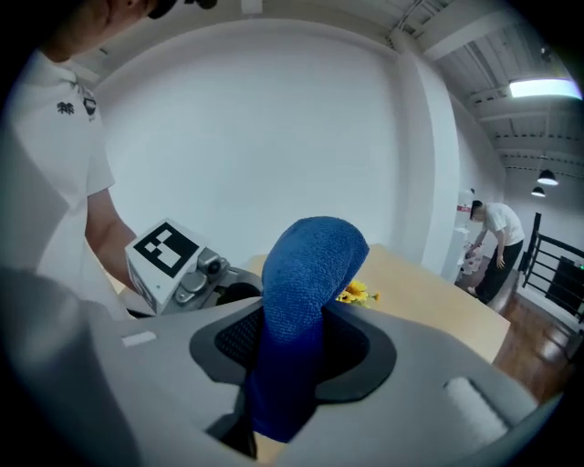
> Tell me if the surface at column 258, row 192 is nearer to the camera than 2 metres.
yes
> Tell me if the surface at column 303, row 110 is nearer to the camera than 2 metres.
yes
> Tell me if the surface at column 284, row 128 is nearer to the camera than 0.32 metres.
no
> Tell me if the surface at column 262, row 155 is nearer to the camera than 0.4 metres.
no
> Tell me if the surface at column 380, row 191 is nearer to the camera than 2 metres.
yes
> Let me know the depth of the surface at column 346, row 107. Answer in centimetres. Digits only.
74.0
